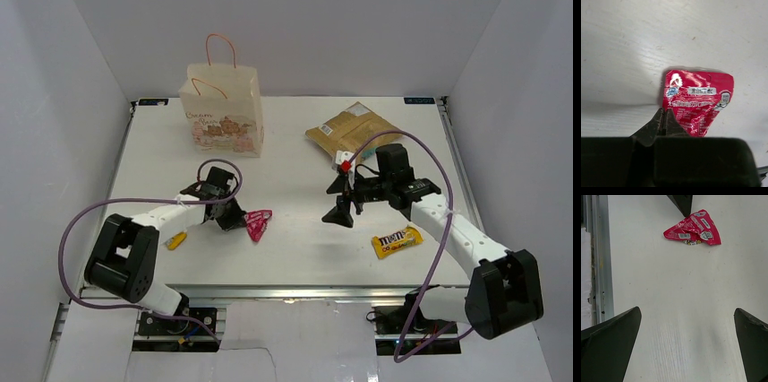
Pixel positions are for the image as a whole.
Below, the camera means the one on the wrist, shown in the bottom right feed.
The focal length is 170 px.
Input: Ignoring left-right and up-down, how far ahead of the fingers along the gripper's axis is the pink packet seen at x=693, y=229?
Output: approximately 22.6 centimetres
